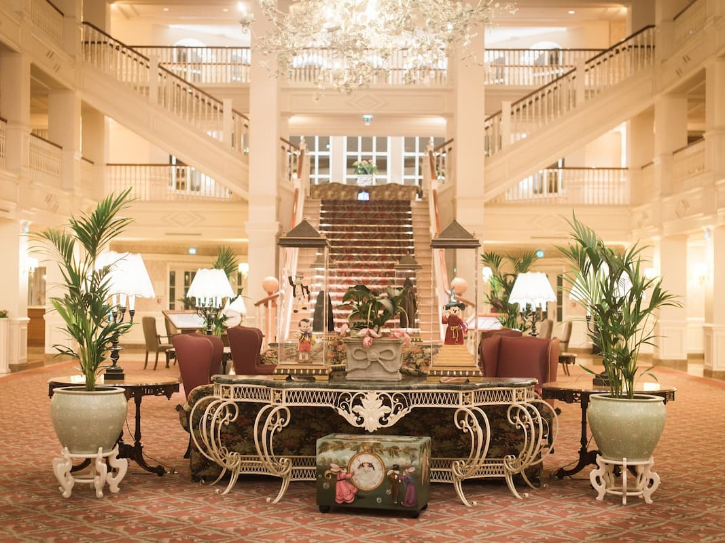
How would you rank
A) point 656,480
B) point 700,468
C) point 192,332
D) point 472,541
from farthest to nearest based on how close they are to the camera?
point 192,332, point 700,468, point 656,480, point 472,541

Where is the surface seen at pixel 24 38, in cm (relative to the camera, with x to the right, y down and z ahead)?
(-540, -373, 1342)

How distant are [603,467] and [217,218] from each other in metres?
12.6

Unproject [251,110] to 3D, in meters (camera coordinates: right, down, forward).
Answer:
(-1.84, -2.68, 13.98)

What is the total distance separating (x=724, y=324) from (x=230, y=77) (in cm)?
1173

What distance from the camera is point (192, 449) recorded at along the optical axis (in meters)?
5.66

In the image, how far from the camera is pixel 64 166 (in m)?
15.4

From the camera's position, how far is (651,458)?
5181mm

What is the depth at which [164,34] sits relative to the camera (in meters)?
21.4

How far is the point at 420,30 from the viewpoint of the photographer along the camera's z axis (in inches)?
386

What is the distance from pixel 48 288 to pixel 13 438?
967 centimetres

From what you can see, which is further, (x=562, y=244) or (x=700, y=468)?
(x=562, y=244)

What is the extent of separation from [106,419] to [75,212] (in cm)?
1119

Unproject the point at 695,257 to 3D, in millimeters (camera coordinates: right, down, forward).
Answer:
(7041, -295, 17834)

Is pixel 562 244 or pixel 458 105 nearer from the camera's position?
pixel 458 105

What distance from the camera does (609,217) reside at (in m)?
16.9

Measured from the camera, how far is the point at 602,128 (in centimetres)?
1523

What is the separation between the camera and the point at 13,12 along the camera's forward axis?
514 inches

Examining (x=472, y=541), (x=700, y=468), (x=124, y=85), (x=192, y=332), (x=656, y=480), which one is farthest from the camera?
(x=124, y=85)

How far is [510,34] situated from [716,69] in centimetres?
905

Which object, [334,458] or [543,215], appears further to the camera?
[543,215]

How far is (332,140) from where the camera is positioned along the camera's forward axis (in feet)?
74.7

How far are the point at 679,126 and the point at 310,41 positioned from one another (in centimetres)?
836
